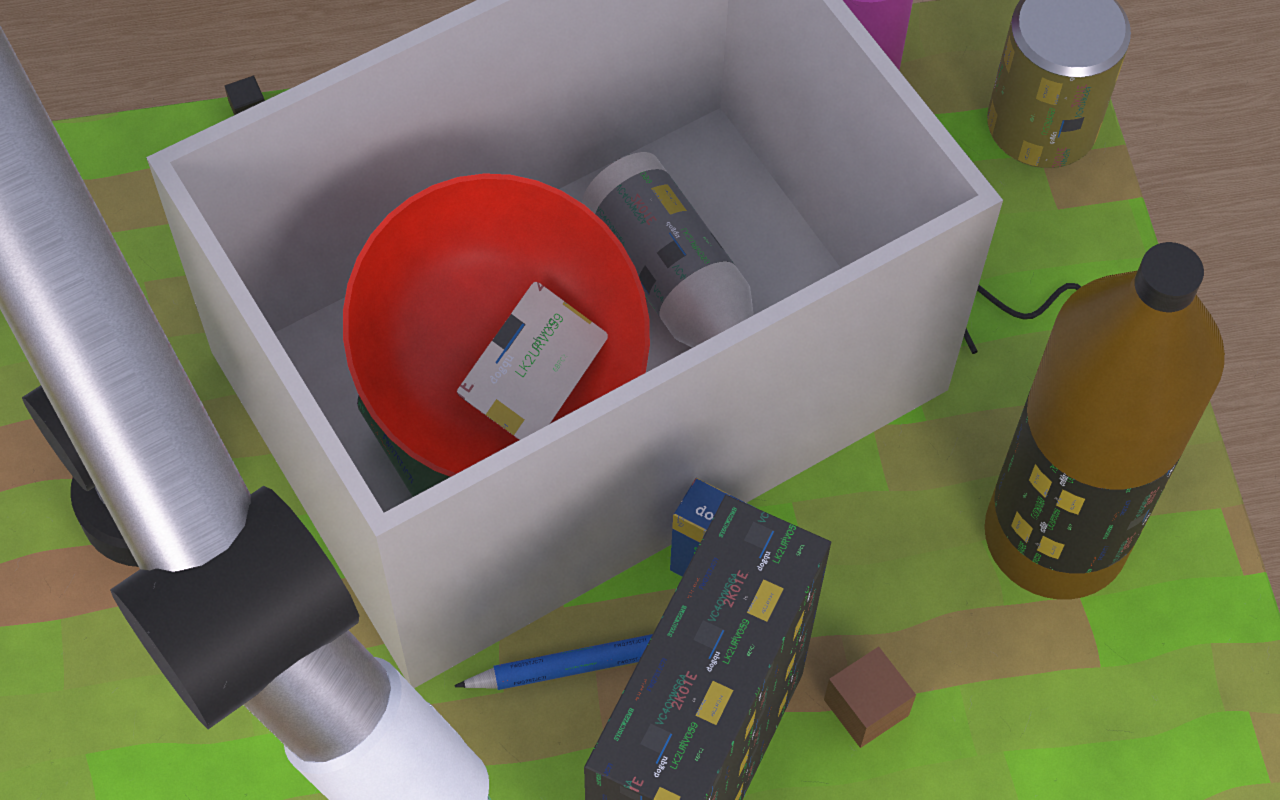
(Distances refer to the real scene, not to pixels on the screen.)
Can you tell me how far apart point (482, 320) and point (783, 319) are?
217 mm

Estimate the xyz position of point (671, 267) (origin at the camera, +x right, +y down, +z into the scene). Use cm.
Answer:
(1.9, -8.1, 136.2)

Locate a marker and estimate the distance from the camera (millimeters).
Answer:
(560, 664), 1288 millimeters

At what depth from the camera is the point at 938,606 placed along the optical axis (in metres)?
1.32

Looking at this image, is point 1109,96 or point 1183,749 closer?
point 1183,749

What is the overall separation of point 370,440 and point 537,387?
5.65 inches

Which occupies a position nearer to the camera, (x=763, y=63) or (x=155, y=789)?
(x=155, y=789)

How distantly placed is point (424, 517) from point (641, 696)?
0.460 feet

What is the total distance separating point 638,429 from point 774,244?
0.979 ft

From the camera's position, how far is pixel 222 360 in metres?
1.36

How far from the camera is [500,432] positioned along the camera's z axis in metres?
1.29

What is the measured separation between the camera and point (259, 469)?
4.458ft

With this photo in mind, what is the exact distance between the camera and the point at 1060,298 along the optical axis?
1420mm

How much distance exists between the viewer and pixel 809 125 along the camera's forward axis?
1.36 metres

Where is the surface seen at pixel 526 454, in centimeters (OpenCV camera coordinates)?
(-5.7, 2.7, 112.1)

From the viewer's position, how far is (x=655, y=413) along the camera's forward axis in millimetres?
1167

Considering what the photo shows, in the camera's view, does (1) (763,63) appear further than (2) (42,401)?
Yes

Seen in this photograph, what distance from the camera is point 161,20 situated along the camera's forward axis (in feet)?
8.51

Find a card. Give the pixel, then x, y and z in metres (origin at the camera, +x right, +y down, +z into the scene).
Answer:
(532, 363), at (-0.062, -0.021, 1.278)
